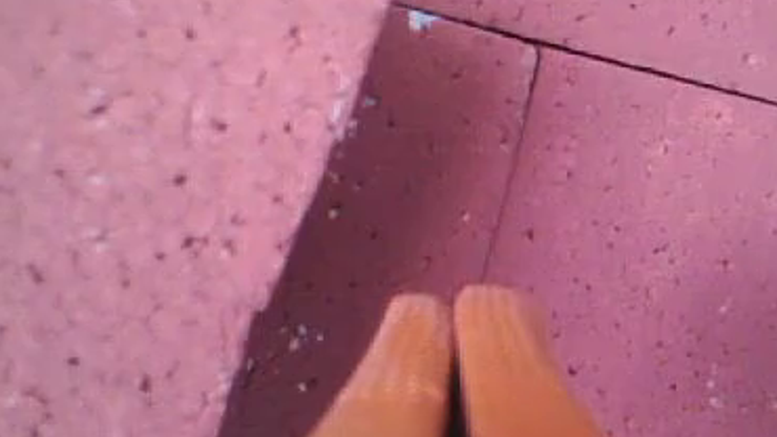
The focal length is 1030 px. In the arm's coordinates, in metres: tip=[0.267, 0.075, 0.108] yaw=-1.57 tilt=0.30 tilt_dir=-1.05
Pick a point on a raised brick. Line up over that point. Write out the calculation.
Raised brick: at (28, 181)
Where the gripper would land: (348, 183)
Gap right in the image ≈ -0.048 m
Gap up in the image ≈ 0.017 m
Image right, in the arm's axes = (cos(yaw), sin(yaw)) = (cos(-1.57), sin(-1.57)) = (0.001, -1.000)
Image up, in the arm's axes = (-sin(yaw), cos(yaw)) = (1.000, 0.001)
Move = gap right × image right + gap up × image up = -0.048 × (0.001, -1.000) + 0.017 × (1.000, 0.001) = (0.017, 0.048) m
Goal = tip + move = (0.267, 0.075) + (0.017, 0.048) = (0.284, 0.123) m
Length of the move = √(0.017² + 0.048²) = 0.051 m
Already lined up (within 0.02 m)? 0.051 ≥ 0.02, so no
